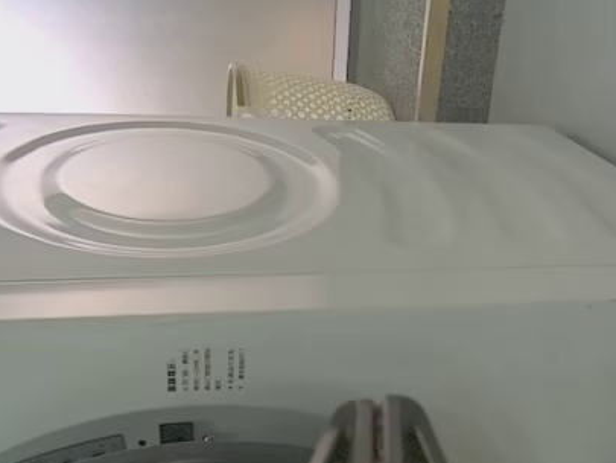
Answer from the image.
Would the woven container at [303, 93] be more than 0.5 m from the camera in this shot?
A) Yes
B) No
A)

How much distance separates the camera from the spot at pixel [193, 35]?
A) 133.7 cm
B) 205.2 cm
A)

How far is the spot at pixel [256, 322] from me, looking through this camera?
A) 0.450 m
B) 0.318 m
A)

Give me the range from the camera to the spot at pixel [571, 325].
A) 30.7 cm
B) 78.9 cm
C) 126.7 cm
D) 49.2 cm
D)

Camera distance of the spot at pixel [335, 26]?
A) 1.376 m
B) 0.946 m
A)

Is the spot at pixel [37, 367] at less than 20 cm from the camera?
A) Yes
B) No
B)

